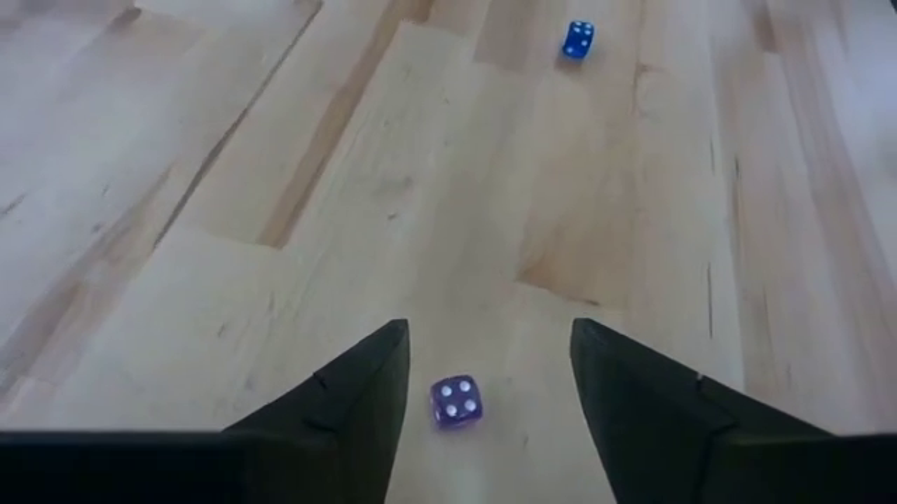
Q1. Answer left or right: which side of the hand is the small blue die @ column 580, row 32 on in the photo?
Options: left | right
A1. right

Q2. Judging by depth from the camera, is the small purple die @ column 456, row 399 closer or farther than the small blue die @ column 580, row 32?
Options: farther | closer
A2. closer

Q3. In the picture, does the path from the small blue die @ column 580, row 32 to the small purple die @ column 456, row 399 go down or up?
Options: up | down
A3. down

